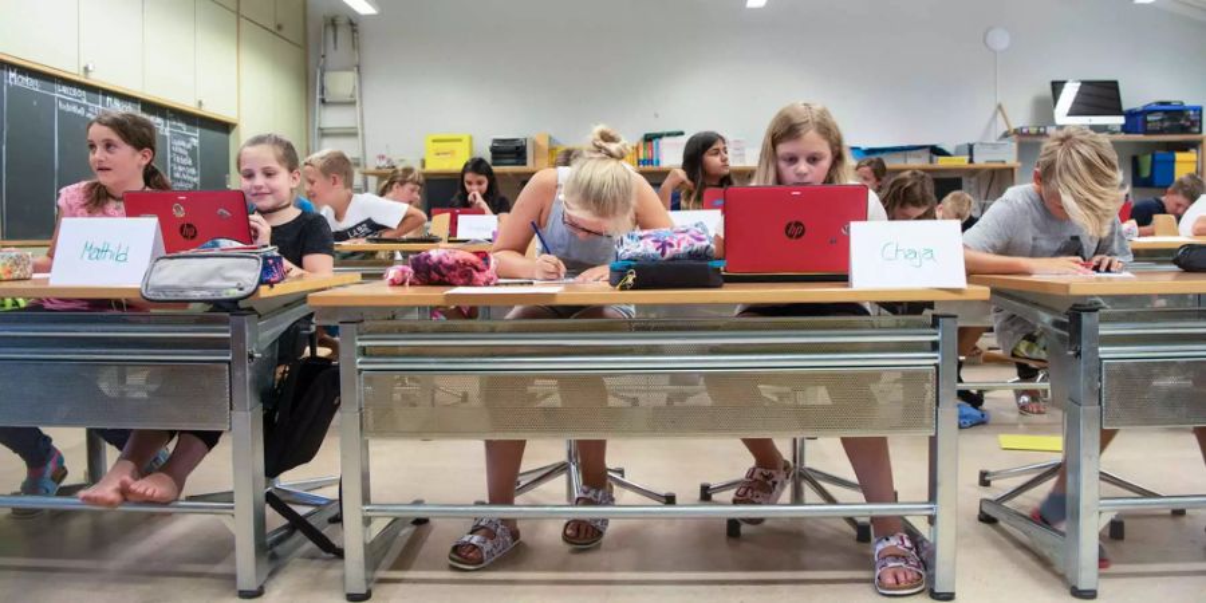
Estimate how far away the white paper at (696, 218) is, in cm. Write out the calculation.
Opposite edges: (672, 220), (723, 222)
Real size ≈ 14.7 cm
Size in the image = √((723 − 672)² + (222 − 220)²) = 51 px
Focal length ≈ 810 px
Distance = focal length × real size / size in the image = 810 × 14.7 / 51 = 233.5 cm
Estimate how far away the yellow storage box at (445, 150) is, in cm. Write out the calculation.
Opposite edges: (423, 152), (473, 152)
Real size ≈ 38.4 cm
Size in the image = 473 − 423 = 50 px
Distance = focal length × real size / size in the image = 810 × 38.4 / 50 = 622.1 cm
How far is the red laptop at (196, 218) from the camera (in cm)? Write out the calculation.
Opposite edges: (126, 215), (248, 209)
Real size ≈ 26.1 cm
Size in the image = √((248 − 126)² + (215 − 209)²) = 122 px
Distance = focal length × real size / size in the image = 810 × 26.1 / 122 = 173.3 cm
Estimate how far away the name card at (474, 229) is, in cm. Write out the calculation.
Opposite edges: (456, 227), (498, 227)
Real size ≈ 19.3 cm
Size in the image = 498 − 456 = 42 px
Distance = focal length × real size / size in the image = 810 × 19.3 / 42 = 372.2 cm
